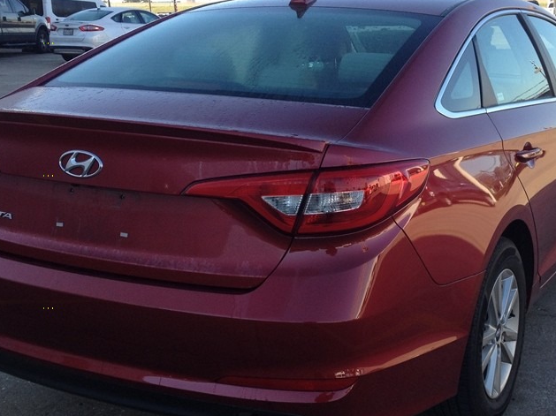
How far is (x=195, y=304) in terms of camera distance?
2.39 metres

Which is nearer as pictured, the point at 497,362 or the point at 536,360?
the point at 497,362

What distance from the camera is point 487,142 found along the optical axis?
2.98 metres

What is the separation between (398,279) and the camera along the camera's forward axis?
2440 millimetres

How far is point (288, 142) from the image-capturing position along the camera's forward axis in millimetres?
2358

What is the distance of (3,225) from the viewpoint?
275 cm

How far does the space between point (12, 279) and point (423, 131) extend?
1353 mm

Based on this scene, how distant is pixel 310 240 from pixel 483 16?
157 centimetres

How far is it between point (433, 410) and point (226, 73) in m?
1.41

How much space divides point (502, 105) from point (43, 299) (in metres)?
1.84

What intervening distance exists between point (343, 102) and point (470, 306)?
2.64 ft

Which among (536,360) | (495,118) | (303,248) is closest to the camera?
(303,248)

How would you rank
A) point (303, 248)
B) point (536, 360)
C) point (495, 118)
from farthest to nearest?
point (536, 360) > point (495, 118) > point (303, 248)

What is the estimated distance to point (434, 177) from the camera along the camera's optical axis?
8.49ft

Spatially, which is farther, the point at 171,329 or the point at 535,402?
the point at 535,402

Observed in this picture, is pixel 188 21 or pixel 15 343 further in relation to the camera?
pixel 188 21

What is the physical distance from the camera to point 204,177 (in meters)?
2.39

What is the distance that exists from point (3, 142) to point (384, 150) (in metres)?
1.21

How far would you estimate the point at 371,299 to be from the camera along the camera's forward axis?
2.36m

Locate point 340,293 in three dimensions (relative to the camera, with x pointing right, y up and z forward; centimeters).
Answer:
(17, -23, 232)

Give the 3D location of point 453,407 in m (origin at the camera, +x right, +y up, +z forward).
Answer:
(0.62, -0.70, 2.99)

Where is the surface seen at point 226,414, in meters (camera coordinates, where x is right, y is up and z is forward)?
(-0.14, -0.59, 2.44)

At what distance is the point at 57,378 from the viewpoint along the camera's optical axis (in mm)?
2674
